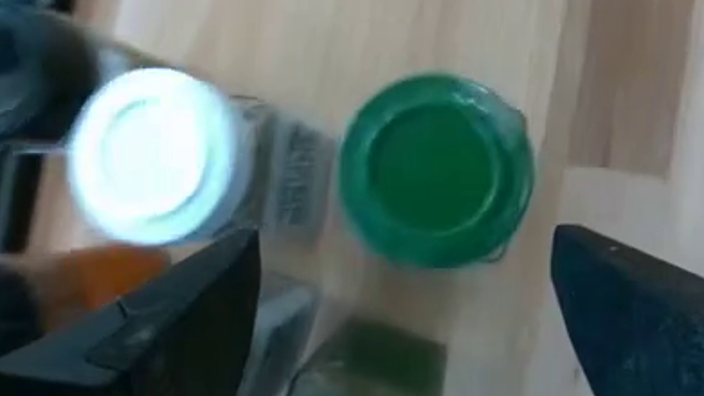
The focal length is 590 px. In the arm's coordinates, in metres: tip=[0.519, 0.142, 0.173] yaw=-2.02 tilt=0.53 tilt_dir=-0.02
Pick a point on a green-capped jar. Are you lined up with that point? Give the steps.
Green-capped jar: at (438, 173)
Where the gripper would land: (414, 248)
Error right in the picture ≈ 0.005 m
Error up in the picture ≈ 0.017 m
Picture right, in the arm's axes = (cos(yaw), sin(yaw)) = (cos(-2.02), sin(-2.02)) = (-0.434, -0.901)
Picture up, in the arm's axes = (-sin(yaw), cos(yaw)) = (0.901, -0.434)
Move = error right × picture right + error up × picture up = 0.005 × (-0.434, -0.901) + 0.017 × (0.901, -0.434) = (0.013, -0.012) m
Goal = tip + move = (0.519, 0.142) + (0.013, -0.012) = (0.532, 0.130) m
Distance to move = √(0.013² + (-0.012)²) = 0.018 m
Lined up (within 0.02 m)? 0.018 < 0.02, so yes
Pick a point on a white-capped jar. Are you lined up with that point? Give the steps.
White-capped jar: at (152, 155)
Where the gripper would land: (414, 248)
Error right in the picture ≈ -0.065 m
Error up in the picture ≈ 0.023 m
Picture right, in the arm's axes = (cos(yaw), sin(yaw)) = (cos(-2.02), sin(-2.02)) = (-0.434, -0.901)
Picture up, in the arm's axes = (-sin(yaw), cos(yaw)) = (0.901, -0.434)
Move = error right × picture right + error up × picture up = -0.065 × (-0.434, -0.901) + 0.023 × (0.901, -0.434) = (0.049, 0.049) m
Goal = tip + move = (0.519, 0.142) + (0.049, 0.049) = (0.568, 0.191) m
Distance to move = √(0.049² + 0.049²) = 0.069 m
Lined up (within 0.02 m)? 0.069 ≥ 0.02, so no
